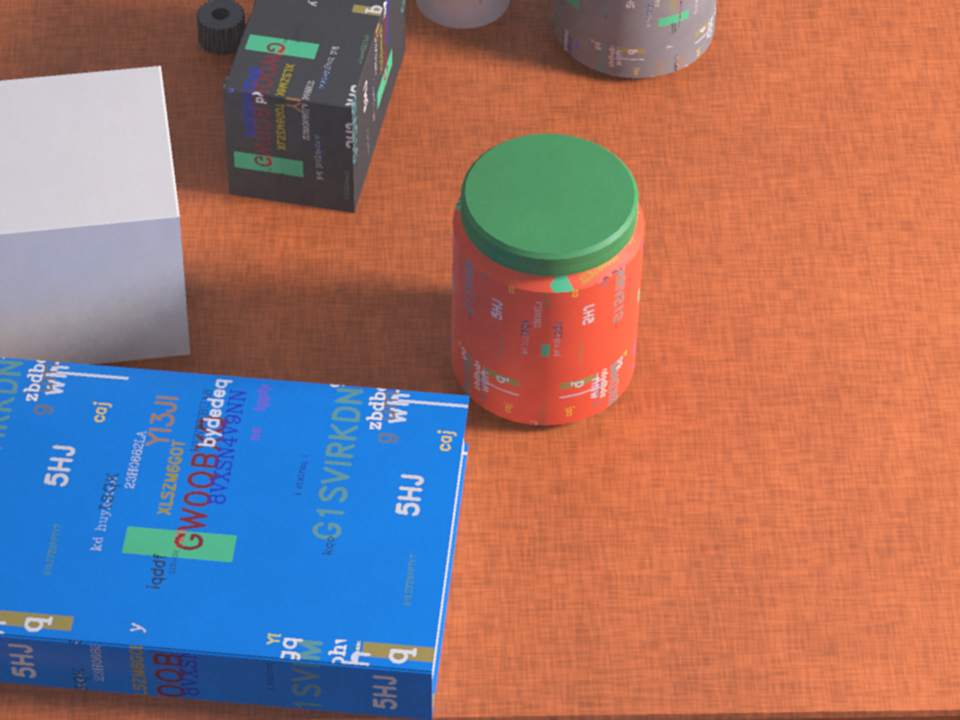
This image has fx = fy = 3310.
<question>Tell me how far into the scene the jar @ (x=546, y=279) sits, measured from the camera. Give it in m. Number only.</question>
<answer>1.50</answer>
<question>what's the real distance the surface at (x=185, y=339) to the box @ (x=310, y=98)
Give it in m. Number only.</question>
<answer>0.13</answer>
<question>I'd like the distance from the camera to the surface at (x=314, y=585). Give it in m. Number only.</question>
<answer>1.47</answer>
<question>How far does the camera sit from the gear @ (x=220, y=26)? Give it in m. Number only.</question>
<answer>1.74</answer>
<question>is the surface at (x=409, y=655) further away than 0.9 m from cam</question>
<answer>yes</answer>
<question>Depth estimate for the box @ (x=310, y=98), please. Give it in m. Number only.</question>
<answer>1.62</answer>
